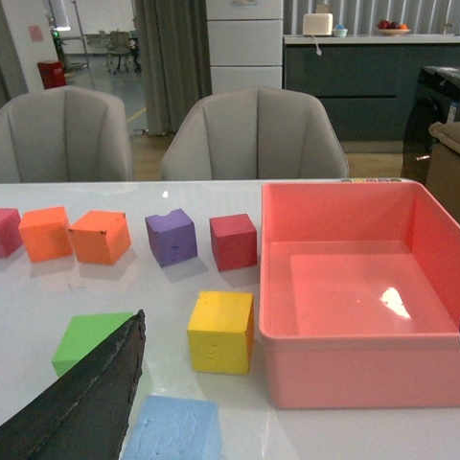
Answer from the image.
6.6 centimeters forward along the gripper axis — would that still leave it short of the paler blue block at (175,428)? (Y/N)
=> Y
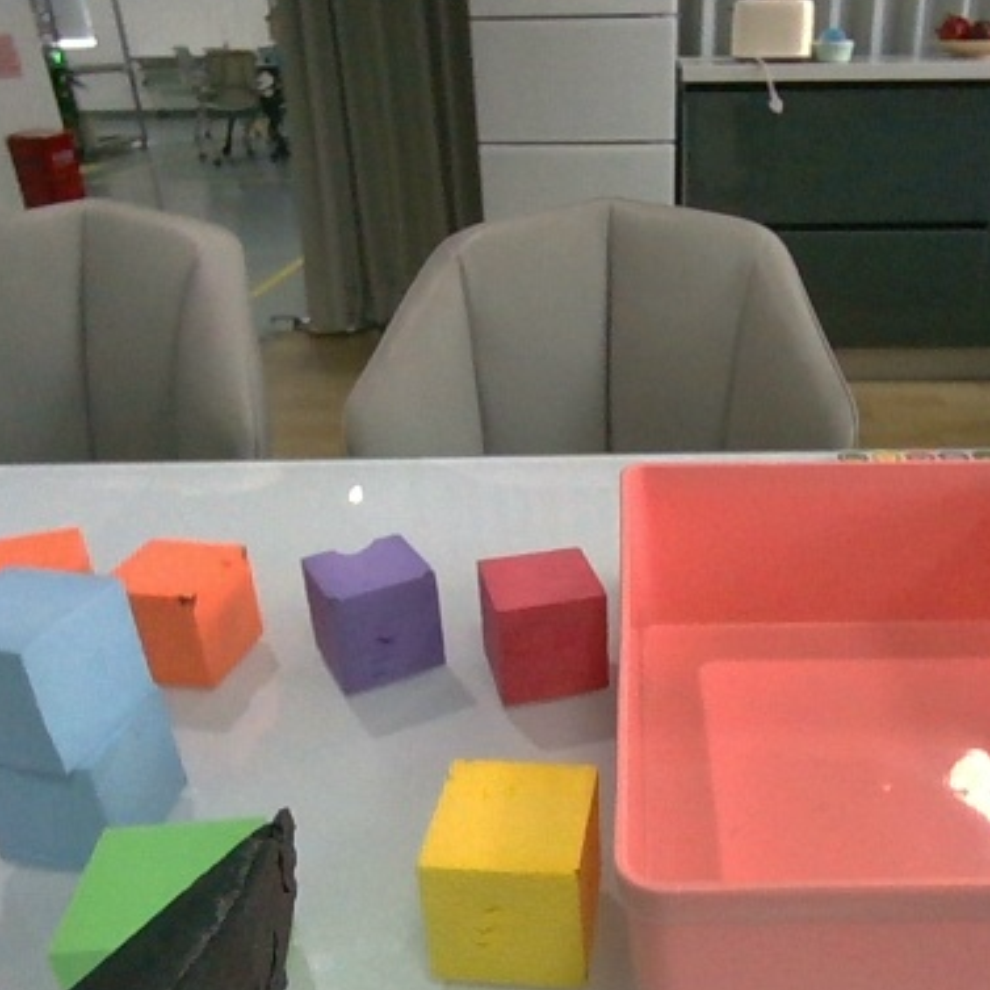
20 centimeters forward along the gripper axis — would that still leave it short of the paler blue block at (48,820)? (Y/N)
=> Y
